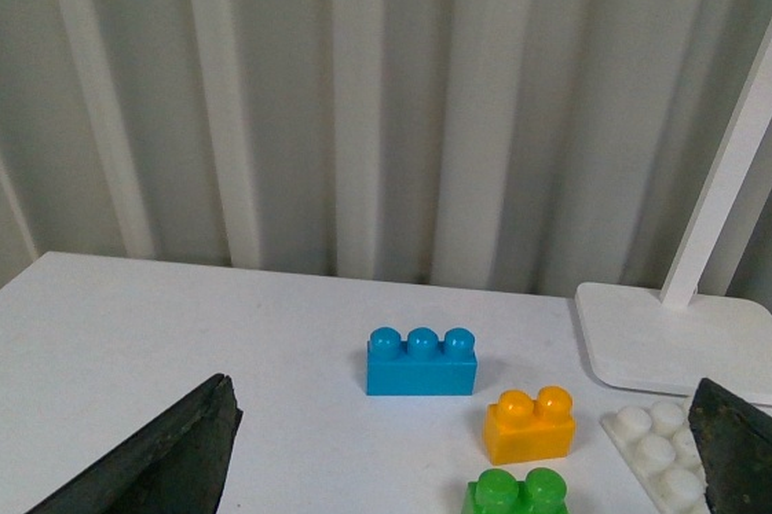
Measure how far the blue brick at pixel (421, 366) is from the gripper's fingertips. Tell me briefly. The gap from the gripper tips to the blue brick at pixel (421, 366) is around 38.1cm.
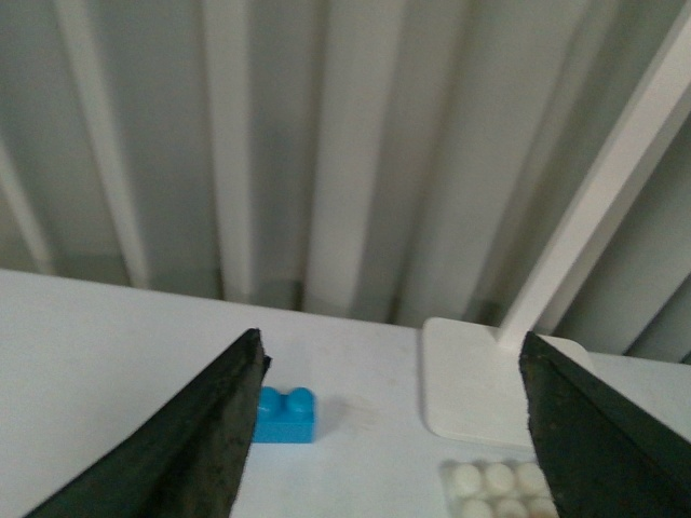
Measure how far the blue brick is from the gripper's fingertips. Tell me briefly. The gap from the gripper tips to the blue brick is around 33.6cm.
